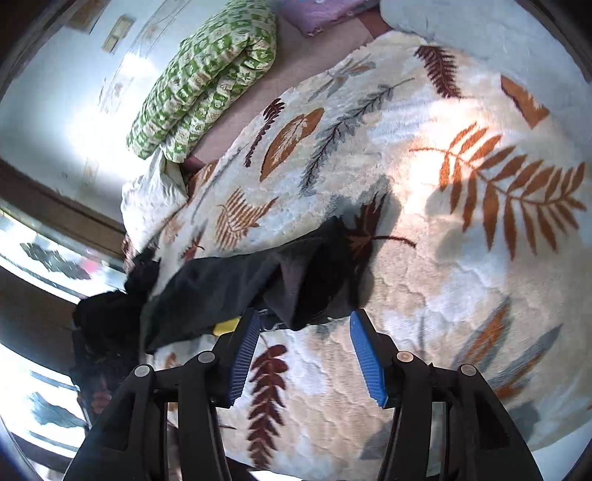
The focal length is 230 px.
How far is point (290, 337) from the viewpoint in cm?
21.3

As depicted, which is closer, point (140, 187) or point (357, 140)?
point (357, 140)

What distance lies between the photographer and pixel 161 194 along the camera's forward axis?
605mm

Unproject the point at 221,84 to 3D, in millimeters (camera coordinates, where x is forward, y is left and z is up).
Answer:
(394, 186, 392)

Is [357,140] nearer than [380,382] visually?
No

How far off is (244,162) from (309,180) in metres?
0.236

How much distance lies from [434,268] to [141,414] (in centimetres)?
18.0

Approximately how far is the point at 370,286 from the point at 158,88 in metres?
0.603

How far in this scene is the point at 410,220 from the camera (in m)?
0.175

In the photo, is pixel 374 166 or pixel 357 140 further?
pixel 357 140

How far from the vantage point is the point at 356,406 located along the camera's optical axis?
145 mm

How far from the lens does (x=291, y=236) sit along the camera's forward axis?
0.886ft

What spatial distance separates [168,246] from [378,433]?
0.683 m

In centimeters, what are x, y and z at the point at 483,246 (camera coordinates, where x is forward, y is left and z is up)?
(12.3, -12.6, 0.6)

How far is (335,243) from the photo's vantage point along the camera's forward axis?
204 millimetres

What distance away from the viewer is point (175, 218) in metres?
0.652

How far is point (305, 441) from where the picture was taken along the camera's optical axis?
0.524ft
